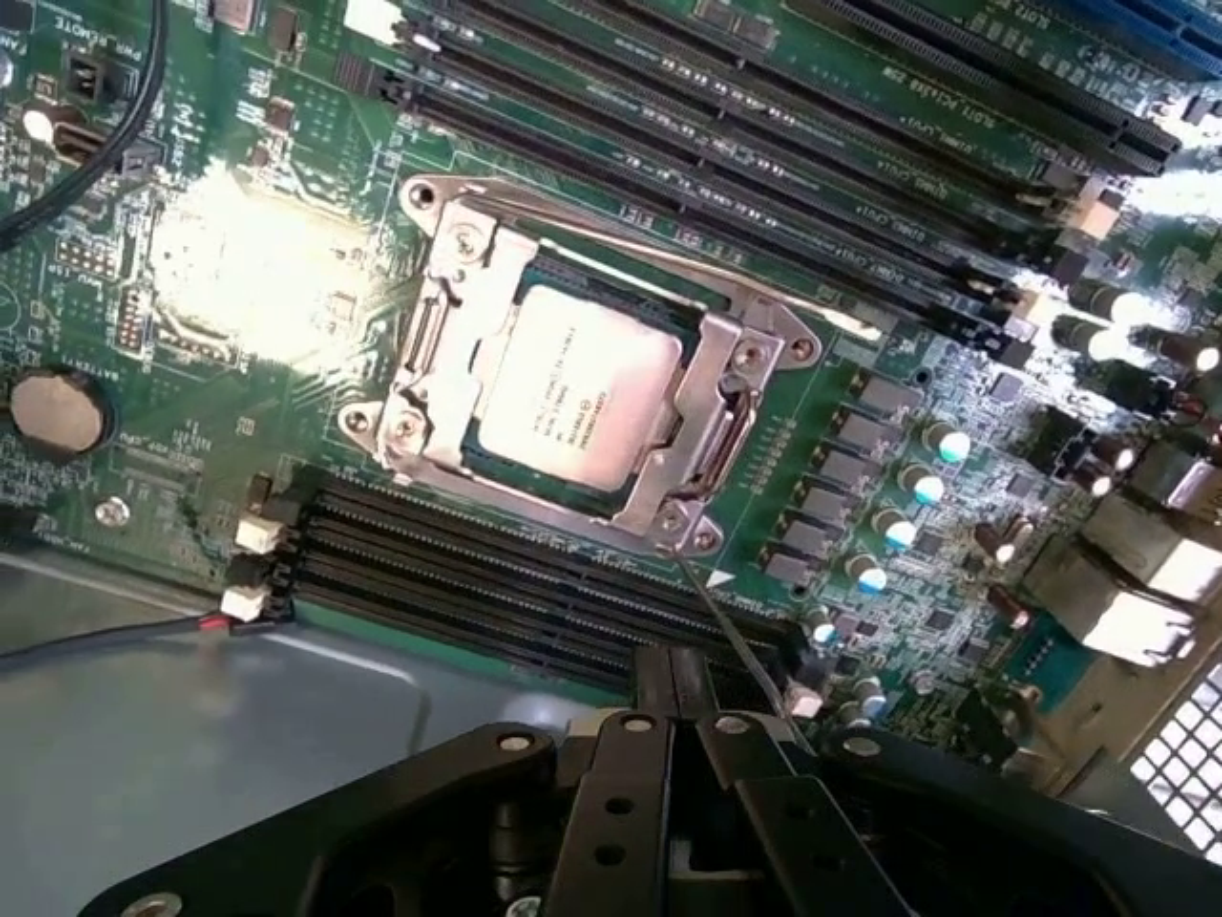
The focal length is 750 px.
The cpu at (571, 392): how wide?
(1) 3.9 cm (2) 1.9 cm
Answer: 1
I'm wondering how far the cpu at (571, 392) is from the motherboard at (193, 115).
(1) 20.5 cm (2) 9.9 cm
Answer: 2
